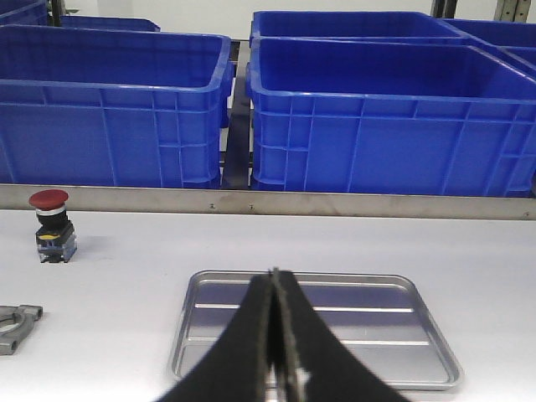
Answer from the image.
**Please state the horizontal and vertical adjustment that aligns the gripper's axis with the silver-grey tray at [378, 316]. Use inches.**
4.2 to the right, then 7.3 down

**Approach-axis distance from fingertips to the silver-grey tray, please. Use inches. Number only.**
9.4

